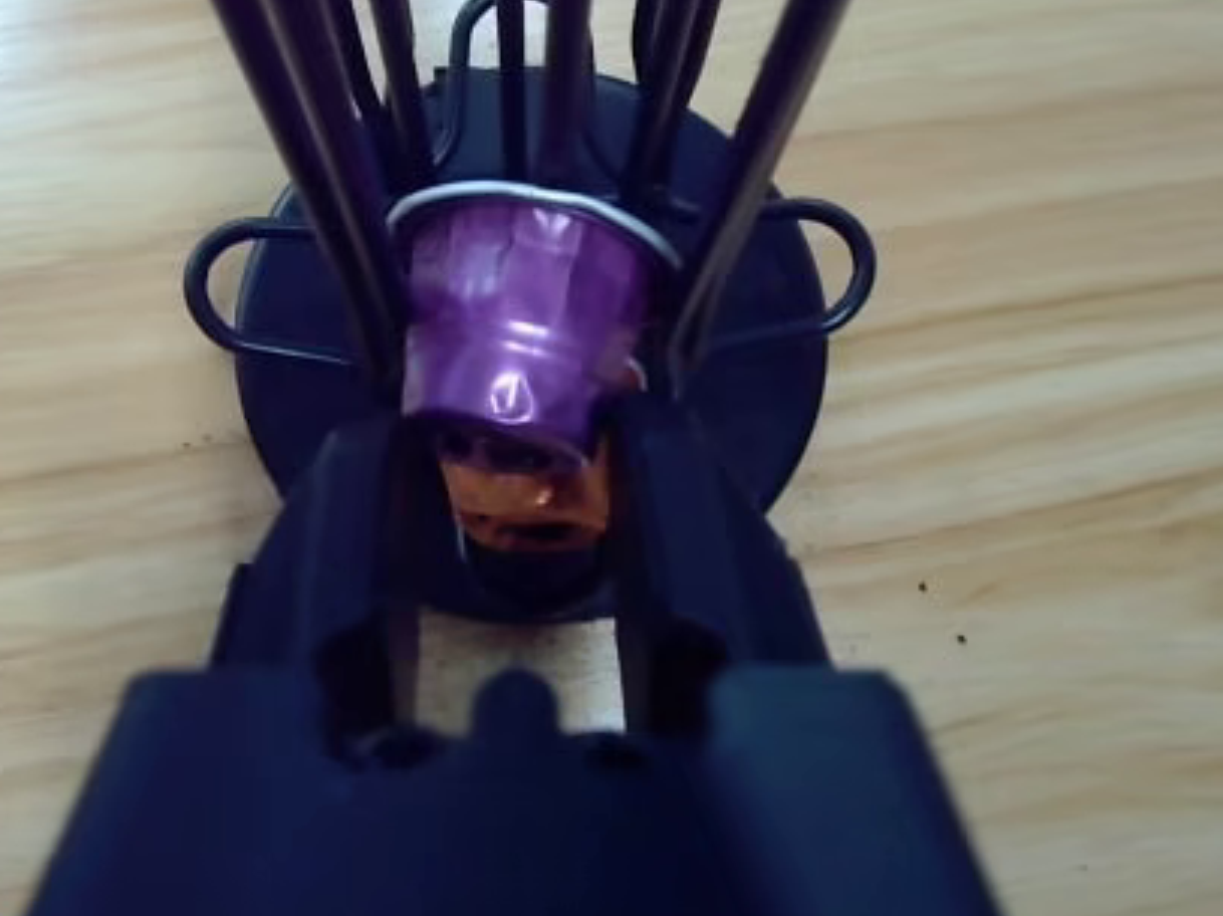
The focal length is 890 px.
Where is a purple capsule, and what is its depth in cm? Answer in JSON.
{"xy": [531, 302], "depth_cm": 10.2}
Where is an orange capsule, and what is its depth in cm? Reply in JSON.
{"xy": [531, 465], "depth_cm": 10.5}
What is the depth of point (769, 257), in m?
0.17
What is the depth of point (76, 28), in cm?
19.2
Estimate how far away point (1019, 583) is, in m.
0.17
